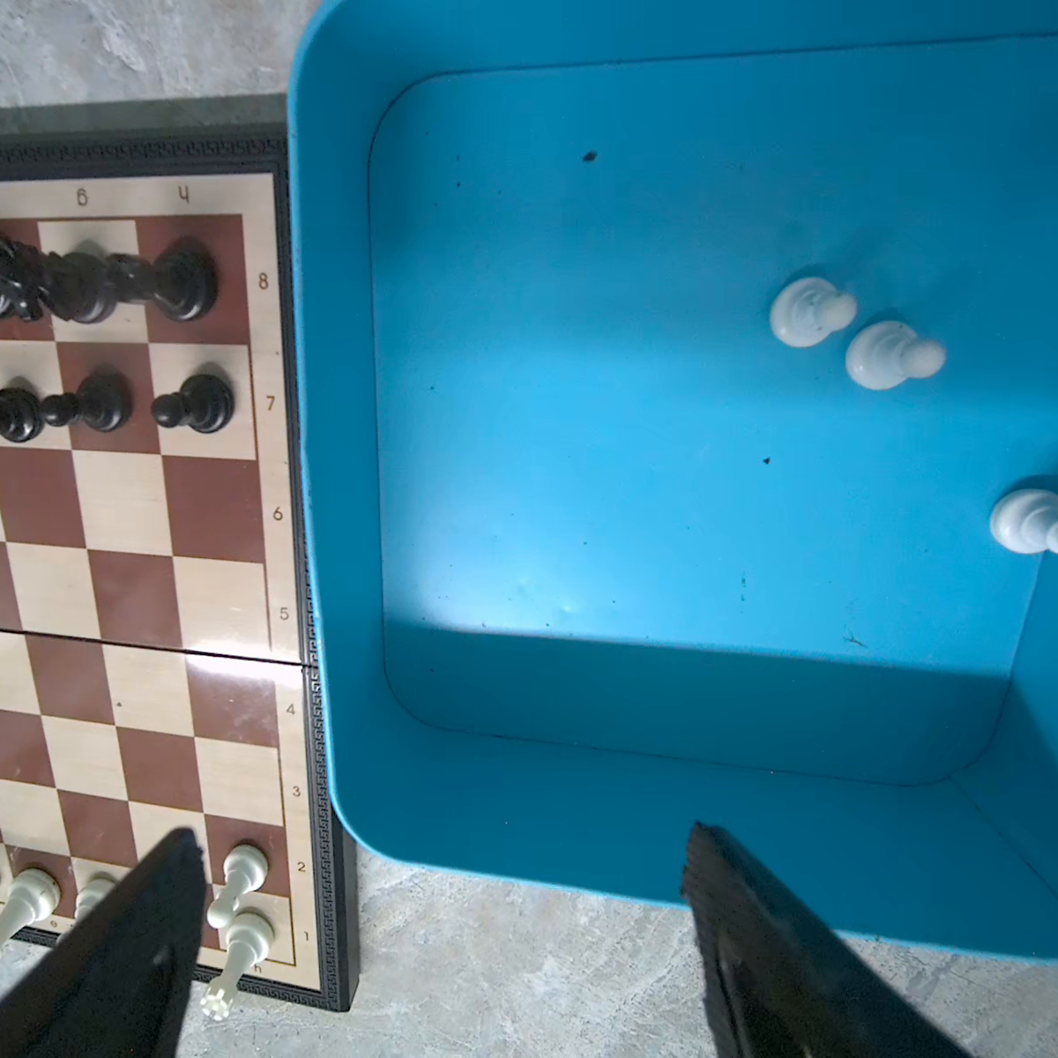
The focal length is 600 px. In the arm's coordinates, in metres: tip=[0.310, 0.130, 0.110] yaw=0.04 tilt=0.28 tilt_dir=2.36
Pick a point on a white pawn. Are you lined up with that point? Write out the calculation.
White pawn: pixel (1031, 523)
Going straight down, the gripper lands at: (495, 602)
Gap right in the image ~ 0.134 m
Gap up in the image ~ 0.033 m
Image right, in the arm's axes = (cos(yaw), sin(yaw)) = (cos(0.04), sin(0.04)) = (0.999, 0.040)
Image up, in the arm's axes = (-sin(yaw), cos(yaw)) = (-0.040, 0.999)
Move = gap right * image right + gap up * image up = 0.134 * (0.999, 0.040) + 0.033 * (-0.040, 0.999) = (0.133, 0.038) m
Goal = tip + move = (0.310, 0.130) + (0.133, 0.038) = (0.443, 0.168) m
Distance to move = sqrt(0.133**2 + 0.038**2) = 0.138 m
Lined up (within 0.02 m)? 0.138 >= 0.02, so no
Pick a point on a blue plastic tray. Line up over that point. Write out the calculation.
Blue plastic tray: pixel (674, 600)
Going straight down, the gripper lands at: (495, 602)
Gap right in the image ~ 0.053 m
Gap up in the image ~ 0.004 m
Image right, in the arm's axes = (cos(yaw), sin(yaw)) = (cos(0.04), sin(0.04)) = (0.999, 0.040)
Image up, in the arm's axes = (-sin(yaw), cos(yaw)) = (-0.040, 0.999)
Move = gap right * image right + gap up * image up = 0.053 * (0.999, 0.040) + 0.004 * (-0.040, 0.999) = (0.053, 0.006) m
Goal = tip + move = (0.310, 0.130) + (0.053, 0.006) = (0.363, 0.136) m
Distance to move = sqrt(0.053**2 + 0.006**2) = 0.053 m
Lined up already (within 0.02 m)? 0.053 >= 0.02, so no
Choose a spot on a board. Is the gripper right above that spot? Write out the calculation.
Board: pixel (15, 626)
Going straight down, the gripper lands at: (495, 602)
Gap right in the image ~ -0.169 m
Gap up in the image ~ -0.015 m
Image right, in the arm's axes = (cos(yaw), sin(yaw)) = (cos(0.04), sin(0.04)) = (0.999, 0.040)
Image up, in the arm's axes = (-sin(yaw), cos(yaw)) = (-0.040, 0.999)
Move = gap right * image right + gap up * image up = -0.169 * (0.999, 0.040) + (-0.015) * (-0.040, 0.999) = (-0.168, -0.022) m
Goal = tip + move = (0.310, 0.130) + (-0.168, -0.022) = (0.142, 0.108) m
Distance to move = sqrt((-0.168)**2 + (-0.022)**2) = 0.169 m
Lined up (within 0.02 m)? 0.169 >= 0.02, so no
